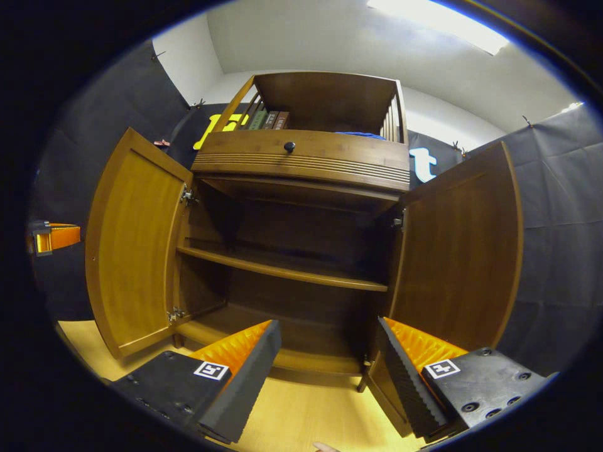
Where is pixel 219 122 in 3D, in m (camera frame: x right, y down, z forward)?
(-0.272, -0.370, 0.526)

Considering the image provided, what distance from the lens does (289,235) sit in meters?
0.734

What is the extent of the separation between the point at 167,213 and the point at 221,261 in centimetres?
19.6

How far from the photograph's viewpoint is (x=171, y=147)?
913 millimetres

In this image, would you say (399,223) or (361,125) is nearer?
(399,223)

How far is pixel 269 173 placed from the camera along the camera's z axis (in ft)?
1.449

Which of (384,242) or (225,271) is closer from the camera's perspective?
(384,242)

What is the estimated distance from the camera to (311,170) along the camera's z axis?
0.428 meters

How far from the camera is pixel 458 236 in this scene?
0.201 metres

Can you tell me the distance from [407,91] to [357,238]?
2.038m

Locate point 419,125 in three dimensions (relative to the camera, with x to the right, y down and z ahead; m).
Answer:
(0.863, -0.880, 1.152)

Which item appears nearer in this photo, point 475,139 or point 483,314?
point 483,314

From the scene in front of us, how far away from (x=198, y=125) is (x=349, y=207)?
1.032m

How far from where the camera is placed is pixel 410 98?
1.421 metres

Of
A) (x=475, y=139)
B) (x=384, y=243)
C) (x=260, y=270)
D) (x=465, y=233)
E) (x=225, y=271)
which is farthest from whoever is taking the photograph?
(x=475, y=139)

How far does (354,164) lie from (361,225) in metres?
0.352

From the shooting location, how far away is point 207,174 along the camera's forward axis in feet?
1.577

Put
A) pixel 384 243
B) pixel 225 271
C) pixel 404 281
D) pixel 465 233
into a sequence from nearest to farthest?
pixel 465 233 → pixel 404 281 → pixel 384 243 → pixel 225 271

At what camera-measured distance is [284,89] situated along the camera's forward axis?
65.7 centimetres

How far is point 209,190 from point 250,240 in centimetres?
27.4

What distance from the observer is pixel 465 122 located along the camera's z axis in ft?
4.410

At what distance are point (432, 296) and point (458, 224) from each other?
0.126m

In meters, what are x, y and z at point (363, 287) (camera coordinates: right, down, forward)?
(0.128, 0.147, 0.391)
